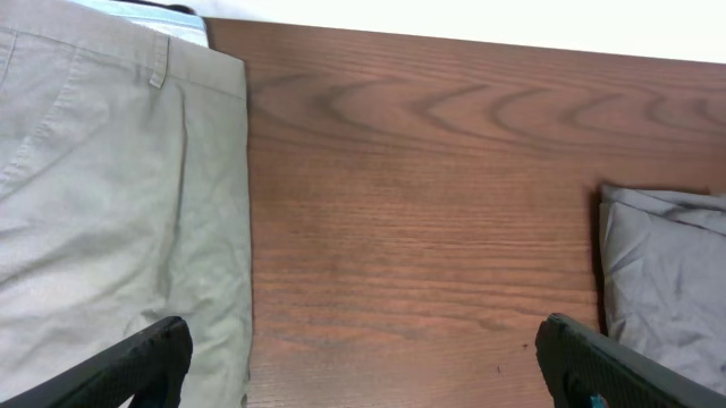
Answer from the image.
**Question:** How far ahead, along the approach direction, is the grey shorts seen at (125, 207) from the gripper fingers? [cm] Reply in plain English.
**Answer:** Roughly 19.4cm.

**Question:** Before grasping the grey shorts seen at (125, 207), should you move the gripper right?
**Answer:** no

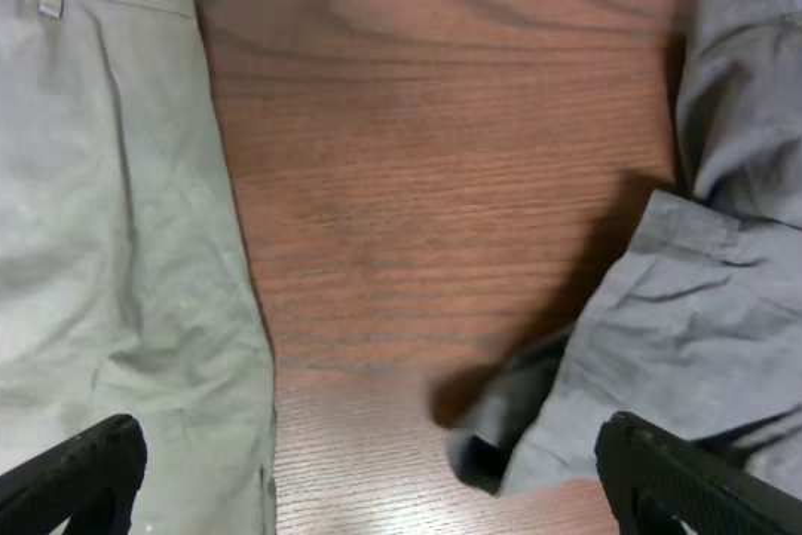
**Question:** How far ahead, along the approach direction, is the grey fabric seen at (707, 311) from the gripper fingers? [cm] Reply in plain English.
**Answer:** Roughly 18.8cm.

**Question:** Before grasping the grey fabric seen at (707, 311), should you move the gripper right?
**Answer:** yes

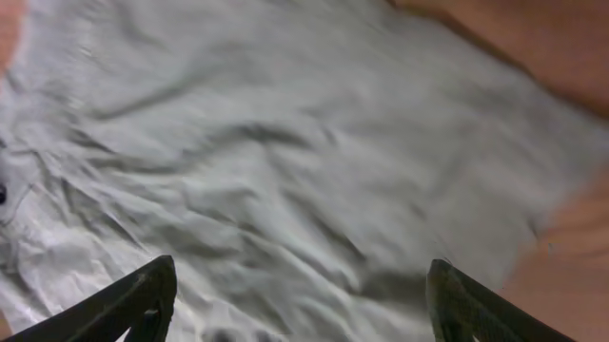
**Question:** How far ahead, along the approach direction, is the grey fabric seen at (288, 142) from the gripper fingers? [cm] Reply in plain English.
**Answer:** Roughly 18.4cm.

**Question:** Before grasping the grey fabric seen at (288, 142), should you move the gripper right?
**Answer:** no

